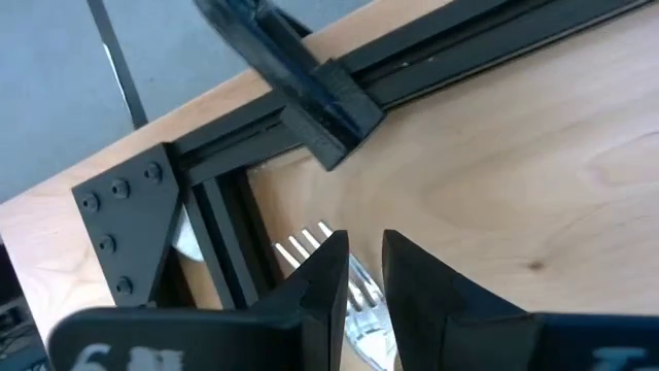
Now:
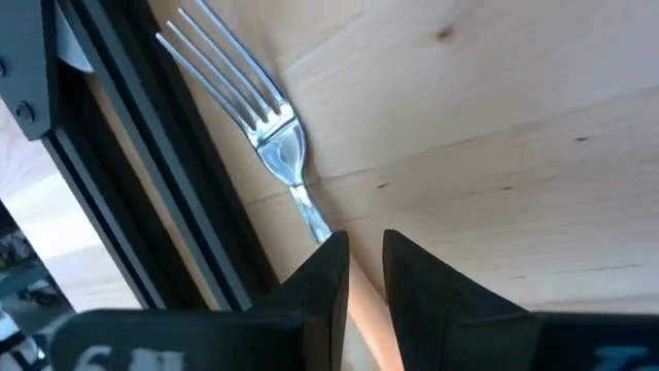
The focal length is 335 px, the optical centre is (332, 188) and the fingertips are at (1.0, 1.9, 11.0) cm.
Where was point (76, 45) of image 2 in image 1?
[191, 235]
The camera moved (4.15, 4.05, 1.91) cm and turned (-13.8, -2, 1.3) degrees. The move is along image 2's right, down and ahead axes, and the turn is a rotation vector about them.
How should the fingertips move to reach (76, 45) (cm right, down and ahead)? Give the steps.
Match in image 1: (191, 235)
Lens distortion: small
With the camera's turn undone = (191, 235) rotated by (13.8, 2, -1.3) degrees = (206, 157)
Shift in x = 206 − 76 = 130 px
Pixels from centre = 206 − 332 = -126 px
Depth = (focal length × move right − pixels from centre × move ahead) ÷ shift = (335 × 4.15 − (-126) × 1.91) ÷ 130 = (1390.25 − (-240.66)) ÷ 130 = 1630.91 ÷ 130 = 12.5 cm
Right of the camera ≈ -9.7 cm
Down from the camera ≈ -5.4 cm
Offset = (right, down, depth) − fingertips = (-9.7, -5.4, 12.5) − (1.0, 1.9, 11.0) = (-10.7, -7.3, 1.5) cm
Between the fingers? no
